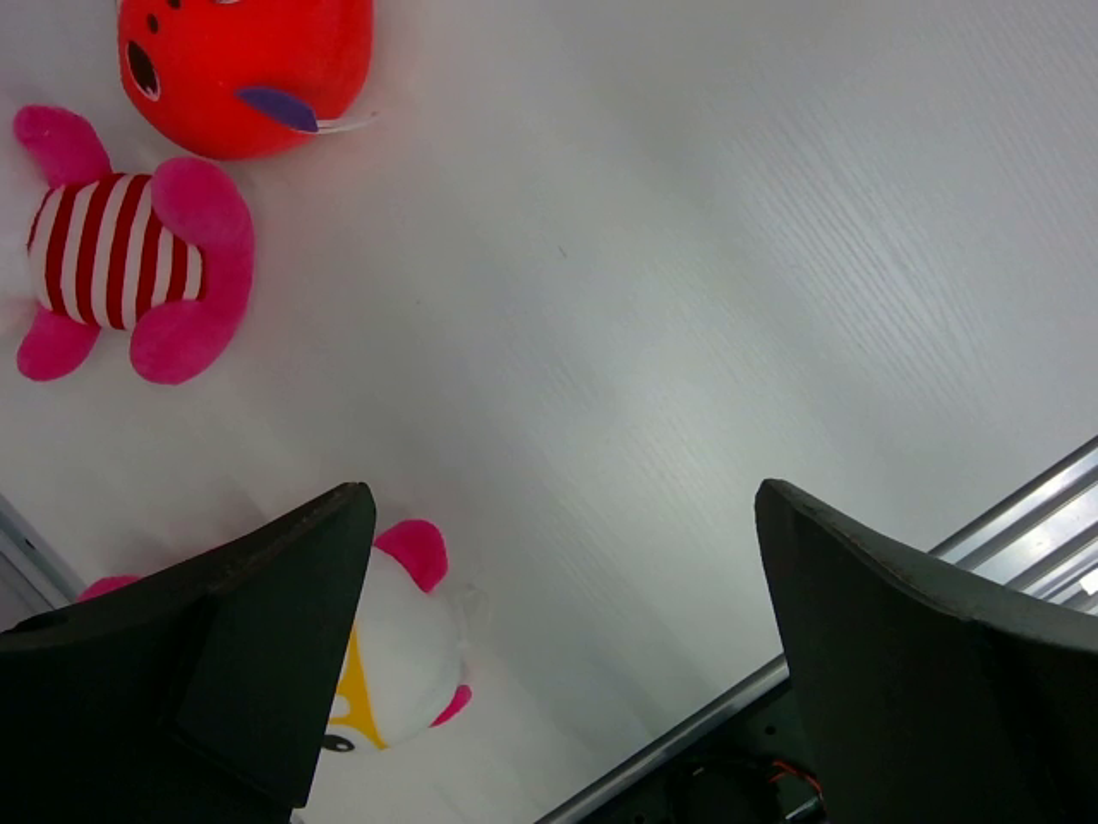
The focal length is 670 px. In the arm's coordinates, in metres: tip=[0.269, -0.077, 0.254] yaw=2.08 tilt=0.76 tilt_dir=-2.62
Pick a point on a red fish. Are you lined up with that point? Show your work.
Red fish: pixel (237, 78)
Going straight down, the gripper lands at: (571, 402)
Gap right in the picture ≈ -0.139 m
Gap up in the picture ≈ 0.146 m
Picture right, in the arm's axes = (cos(yaw), sin(yaw)) = (cos(2.08), sin(2.08)) = (-0.487, 0.873)
Picture up, in the arm's axes = (-sin(yaw), cos(yaw)) = (-0.873, -0.487)
Move = gap right × picture right + gap up × picture up = -0.139 × (-0.487, 0.873) + 0.146 × (-0.873, -0.487) = (-0.060, -0.192) m
Goal = tip + move = (0.269, -0.077) + (-0.060, -0.192) = (0.209, -0.269) m
Length of the move = √((-0.060)² + (-0.192)²) = 0.201 m
Lined up (within 0.02 m)? 0.201 ≥ 0.02, so no
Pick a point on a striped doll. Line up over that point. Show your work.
Striped doll: pixel (146, 256)
Going straight down, the gripper lands at: (571, 402)
Gap right in the picture ≈ -0.202 m
Gap up in the picture ≈ 0.077 m
Picture right, in the arm's axes = (cos(yaw), sin(yaw)) = (cos(2.08), sin(2.08)) = (-0.487, 0.873)
Picture up, in the arm's axes = (-sin(yaw), cos(yaw)) = (-0.873, -0.487)
Move = gap right × picture right + gap up × picture up = -0.202 × (-0.487, 0.873) + 0.077 × (-0.873, -0.487) = (0.031, -0.214) m
Goal = tip + move = (0.269, -0.077) + (0.031, -0.214) = (0.300, -0.291) m
Length of the move = √(0.031² + (-0.214)²) = 0.216 m
Lined up before moving (within 0.02 m)? 0.216 ≥ 0.02, so no
